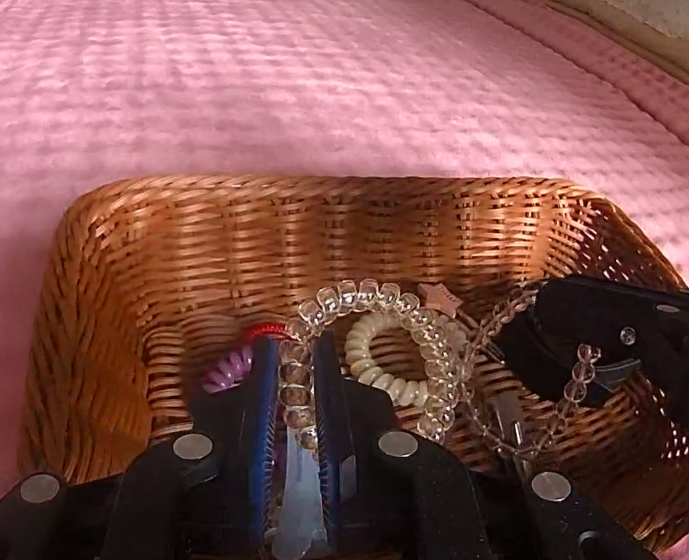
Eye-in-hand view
Query: Find the depth of the spot at (43, 62).
Result: 38.8 centimetres.
Query: Estimate the distance from the camera to the spot at (610, 62).
Result: 79.3 centimetres.
Query: i need the depth for the spot at (557, 501)
Result: 6.9 centimetres.
Query: What's the distance between the spot at (521, 348) and the spot at (610, 62)?
Result: 85.4 centimetres.
